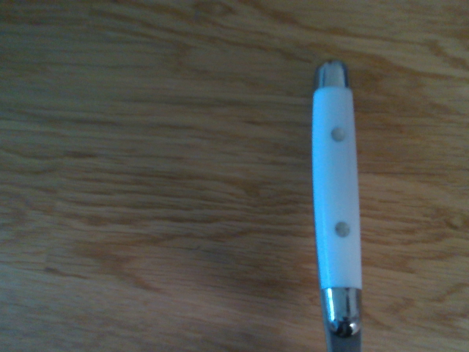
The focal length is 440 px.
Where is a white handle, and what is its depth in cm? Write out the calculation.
Pixel: (334, 149)
Edges: (331, 86), (340, 287)
Apparent span = √((340 − 331)² + (287 − 86)²) = 201 px
True span ≈ 7.1 cm
Depth = focal length × true span / apparent span = 440 × 7.1 / 201 = 15.5 cm
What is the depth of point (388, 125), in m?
0.176
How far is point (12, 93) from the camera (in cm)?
18.9
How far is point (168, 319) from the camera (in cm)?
17.8
